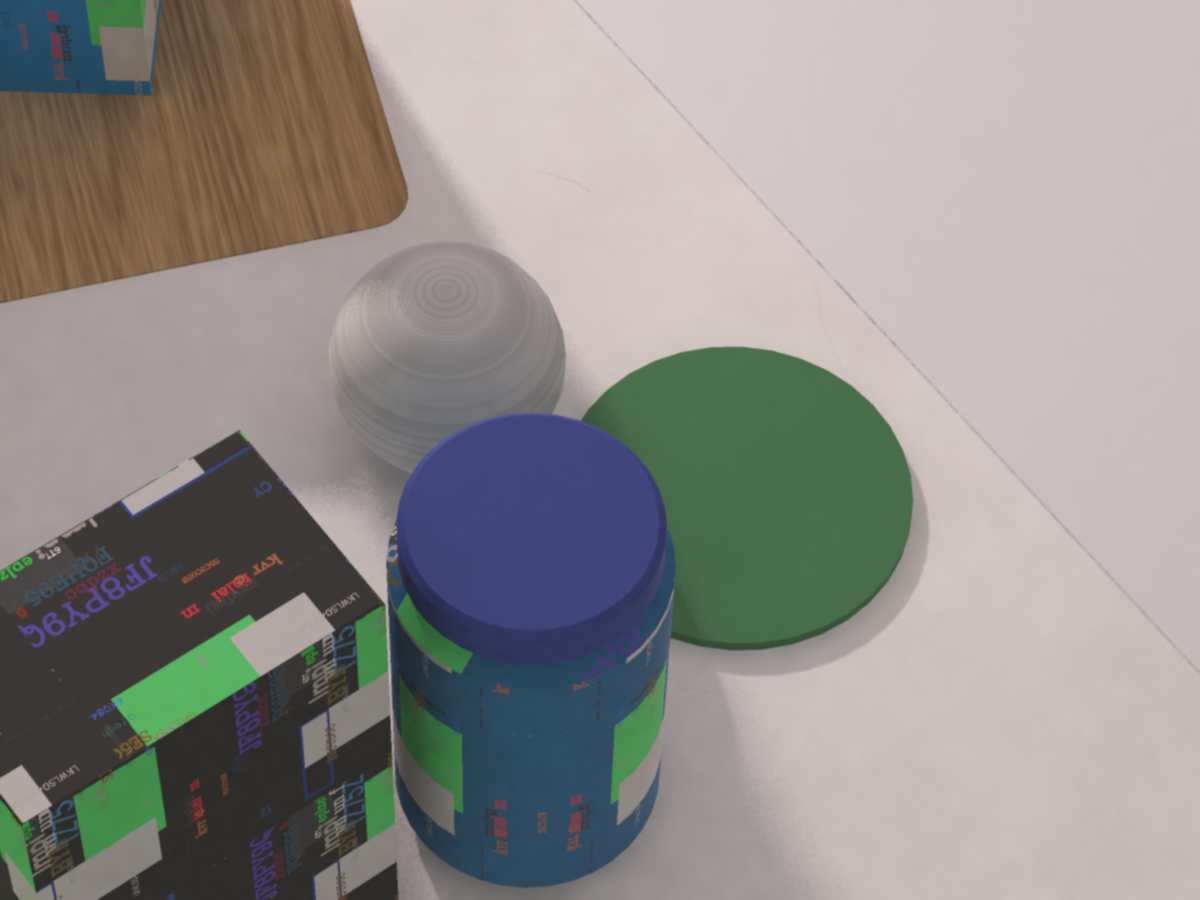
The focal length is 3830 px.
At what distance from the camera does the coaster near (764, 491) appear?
approx. 109.1 cm
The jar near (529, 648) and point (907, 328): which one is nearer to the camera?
the jar near (529, 648)
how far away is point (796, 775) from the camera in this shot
approx. 104.5 cm
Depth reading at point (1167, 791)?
approx. 104.5 cm
